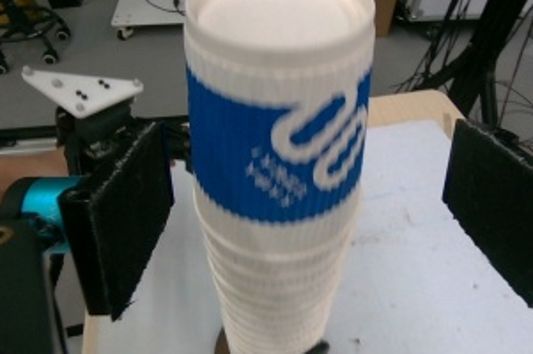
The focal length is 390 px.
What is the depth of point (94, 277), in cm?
7.4
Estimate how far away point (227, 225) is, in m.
0.149
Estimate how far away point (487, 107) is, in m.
1.400
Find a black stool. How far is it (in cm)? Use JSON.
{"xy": [18, 23], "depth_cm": 174.4}
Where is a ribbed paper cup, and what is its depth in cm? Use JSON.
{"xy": [278, 27], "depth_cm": 11.2}
